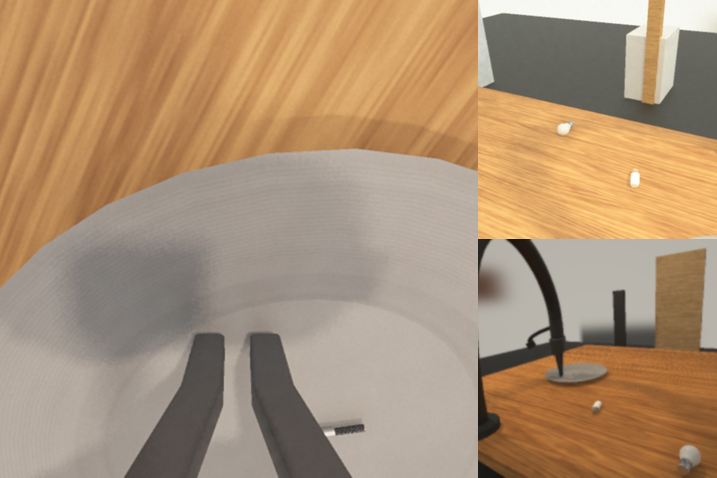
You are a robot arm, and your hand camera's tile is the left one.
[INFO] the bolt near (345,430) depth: 15.9 cm.
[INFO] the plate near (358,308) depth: 14.0 cm.
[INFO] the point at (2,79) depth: 11.0 cm.
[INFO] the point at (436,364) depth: 15.2 cm.
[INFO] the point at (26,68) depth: 10.9 cm.
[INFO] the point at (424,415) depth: 16.2 cm.
